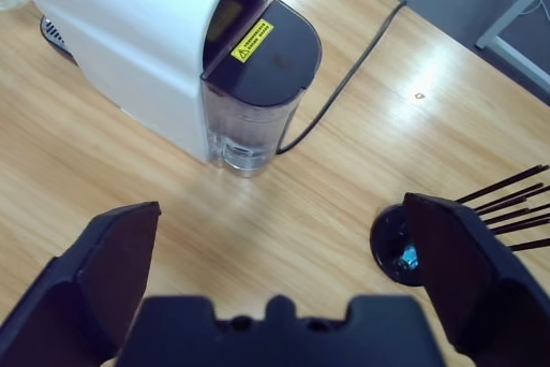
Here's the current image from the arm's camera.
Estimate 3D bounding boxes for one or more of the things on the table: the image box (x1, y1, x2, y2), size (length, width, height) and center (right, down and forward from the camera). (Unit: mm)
1. clear glass cup: [204, 83, 304, 177], [78, 24, 158], [-31, -40, 341] mm

